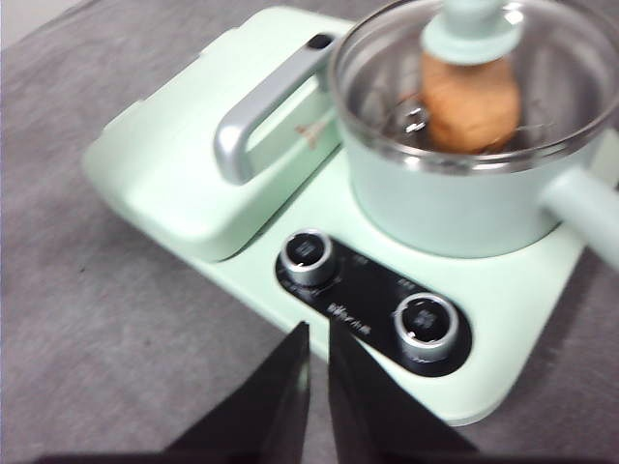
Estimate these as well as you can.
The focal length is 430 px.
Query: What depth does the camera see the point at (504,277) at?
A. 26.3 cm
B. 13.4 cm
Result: A
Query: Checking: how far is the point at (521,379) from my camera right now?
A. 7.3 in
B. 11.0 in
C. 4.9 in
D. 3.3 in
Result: B
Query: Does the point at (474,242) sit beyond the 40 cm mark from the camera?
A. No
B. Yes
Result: A
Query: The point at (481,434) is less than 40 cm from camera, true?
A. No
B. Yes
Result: B
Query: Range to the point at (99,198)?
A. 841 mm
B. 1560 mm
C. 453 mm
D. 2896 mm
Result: C
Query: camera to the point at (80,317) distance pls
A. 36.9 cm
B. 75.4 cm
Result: A
